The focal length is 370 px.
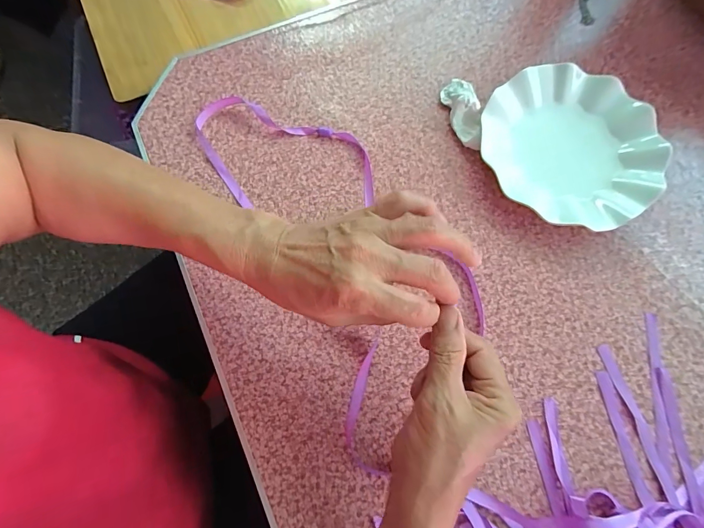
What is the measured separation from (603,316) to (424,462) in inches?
9.46

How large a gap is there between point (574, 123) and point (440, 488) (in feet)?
1.259

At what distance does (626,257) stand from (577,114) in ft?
0.529

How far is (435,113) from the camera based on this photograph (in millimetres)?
413

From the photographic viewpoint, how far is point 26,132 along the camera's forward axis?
282 millimetres

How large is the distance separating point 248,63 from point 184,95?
8.2cm

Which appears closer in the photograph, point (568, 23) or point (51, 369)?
point (51, 369)

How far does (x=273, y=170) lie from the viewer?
39.1 centimetres

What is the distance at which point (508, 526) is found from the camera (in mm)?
298

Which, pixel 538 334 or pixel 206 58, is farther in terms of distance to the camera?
pixel 206 58

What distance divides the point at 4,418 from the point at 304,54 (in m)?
0.424

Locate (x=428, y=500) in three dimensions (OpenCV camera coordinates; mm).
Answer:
(46, 141, 221)

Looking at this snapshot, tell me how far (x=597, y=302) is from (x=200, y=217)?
0.362 meters

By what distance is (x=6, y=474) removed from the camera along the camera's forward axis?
0.592 feet

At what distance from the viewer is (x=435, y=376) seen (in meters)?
0.239

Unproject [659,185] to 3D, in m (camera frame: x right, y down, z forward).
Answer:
(0.300, -0.076, 0.362)

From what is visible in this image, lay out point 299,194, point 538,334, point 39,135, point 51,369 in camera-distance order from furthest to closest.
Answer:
1. point 299,194
2. point 538,334
3. point 39,135
4. point 51,369

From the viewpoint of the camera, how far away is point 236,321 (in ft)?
1.119

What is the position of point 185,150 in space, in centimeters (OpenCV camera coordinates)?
(-17.7, -12.1, 39.5)

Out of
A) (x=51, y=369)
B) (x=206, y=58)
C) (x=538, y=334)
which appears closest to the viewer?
(x=51, y=369)

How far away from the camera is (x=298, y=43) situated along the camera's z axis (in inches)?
17.23

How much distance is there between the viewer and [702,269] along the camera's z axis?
1.194 ft
